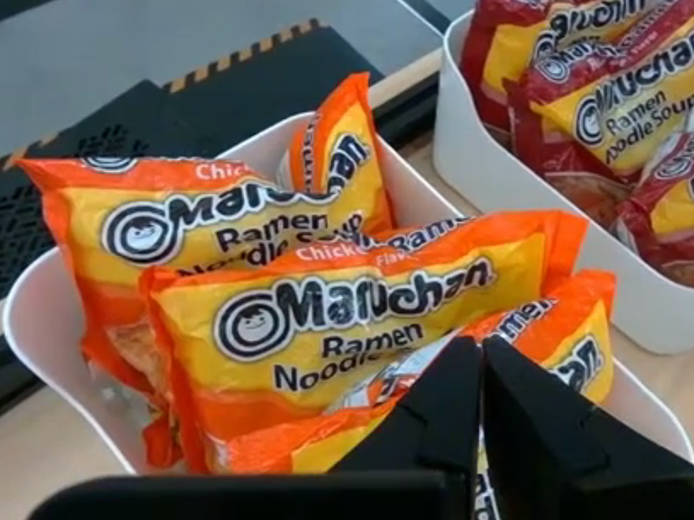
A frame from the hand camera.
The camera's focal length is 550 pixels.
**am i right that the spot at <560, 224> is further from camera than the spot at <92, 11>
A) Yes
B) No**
B

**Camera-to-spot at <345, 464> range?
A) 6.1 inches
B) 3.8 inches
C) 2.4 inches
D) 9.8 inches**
C

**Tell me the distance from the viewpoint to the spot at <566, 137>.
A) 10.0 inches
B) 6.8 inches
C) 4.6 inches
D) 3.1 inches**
A

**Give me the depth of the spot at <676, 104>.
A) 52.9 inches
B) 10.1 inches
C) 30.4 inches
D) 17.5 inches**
B

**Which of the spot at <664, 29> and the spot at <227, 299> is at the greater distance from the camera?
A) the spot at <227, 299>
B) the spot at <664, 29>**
B

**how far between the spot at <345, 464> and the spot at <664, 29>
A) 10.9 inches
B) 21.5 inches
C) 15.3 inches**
A

